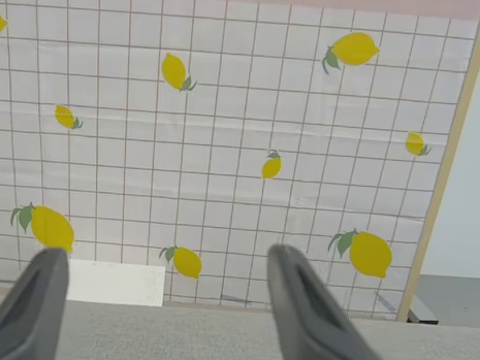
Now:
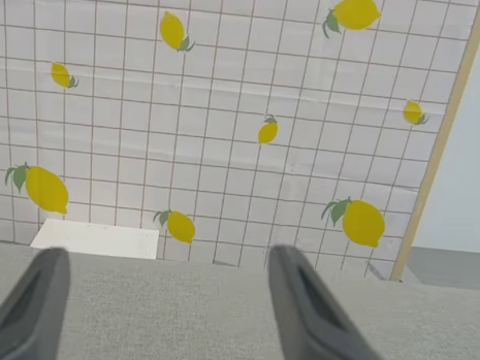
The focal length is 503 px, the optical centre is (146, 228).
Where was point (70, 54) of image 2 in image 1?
[74, 96]
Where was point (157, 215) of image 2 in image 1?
[163, 251]
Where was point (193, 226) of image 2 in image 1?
[200, 261]
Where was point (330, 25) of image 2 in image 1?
[330, 61]
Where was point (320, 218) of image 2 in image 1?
[327, 250]
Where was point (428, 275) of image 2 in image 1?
[437, 303]
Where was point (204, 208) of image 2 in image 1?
[211, 244]
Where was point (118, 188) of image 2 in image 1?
[123, 225]
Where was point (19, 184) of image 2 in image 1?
[24, 224]
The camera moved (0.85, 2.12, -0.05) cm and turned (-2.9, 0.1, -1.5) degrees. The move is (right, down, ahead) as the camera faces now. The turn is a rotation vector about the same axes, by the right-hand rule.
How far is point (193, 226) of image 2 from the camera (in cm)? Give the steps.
Same point in image 1: (200, 261)
Lens distortion: small
Corrected for the turn = (200, 261) rotated by (2.9, -0.1, 1.5) degrees = (198, 237)
Disparity in y = 237 - 226 = 11 px
Pixels from centre = 237 - 228 = 9 px
Depth = (focal length * move down - pixels from centre * move ahead) / disparity = (503 * 2.12 - 9 * (-0.05)) / 11 = (1066.36 - (-0.45)) / 11 = 1066.81 / 11 = 97.0 cm
